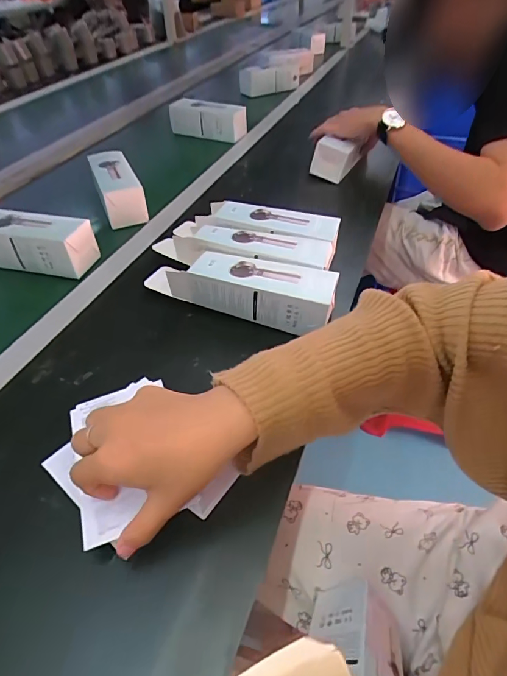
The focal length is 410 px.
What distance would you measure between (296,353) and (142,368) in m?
0.210

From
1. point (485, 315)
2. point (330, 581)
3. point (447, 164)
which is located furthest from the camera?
point (447, 164)

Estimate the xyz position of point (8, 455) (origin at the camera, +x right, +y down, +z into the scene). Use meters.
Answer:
(-0.218, 0.104, 0.366)

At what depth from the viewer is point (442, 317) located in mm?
321

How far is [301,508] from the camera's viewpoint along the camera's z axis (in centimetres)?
45.4

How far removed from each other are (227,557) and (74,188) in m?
0.757

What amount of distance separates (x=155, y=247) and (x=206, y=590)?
40.8 cm

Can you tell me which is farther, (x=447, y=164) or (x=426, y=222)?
(x=426, y=222)

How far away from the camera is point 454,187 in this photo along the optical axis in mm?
624

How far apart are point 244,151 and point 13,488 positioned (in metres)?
0.769

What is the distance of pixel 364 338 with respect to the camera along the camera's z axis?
32.5cm

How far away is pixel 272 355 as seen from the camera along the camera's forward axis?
30.9 centimetres

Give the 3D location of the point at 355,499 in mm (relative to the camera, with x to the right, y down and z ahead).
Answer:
(119, 188, 480)

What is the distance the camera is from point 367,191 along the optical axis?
34.27 inches

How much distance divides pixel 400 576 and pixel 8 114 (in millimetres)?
1424

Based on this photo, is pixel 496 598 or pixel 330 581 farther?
pixel 330 581

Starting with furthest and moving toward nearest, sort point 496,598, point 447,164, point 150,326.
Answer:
point 447,164 > point 150,326 > point 496,598

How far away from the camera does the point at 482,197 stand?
2.047 ft

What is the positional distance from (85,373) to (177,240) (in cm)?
19.1

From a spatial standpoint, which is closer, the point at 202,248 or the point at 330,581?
the point at 330,581

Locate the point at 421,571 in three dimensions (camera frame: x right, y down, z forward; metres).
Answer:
(0.172, 0.240, 0.422)

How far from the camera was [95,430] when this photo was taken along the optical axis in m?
0.290

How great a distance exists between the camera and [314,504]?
0.461 meters
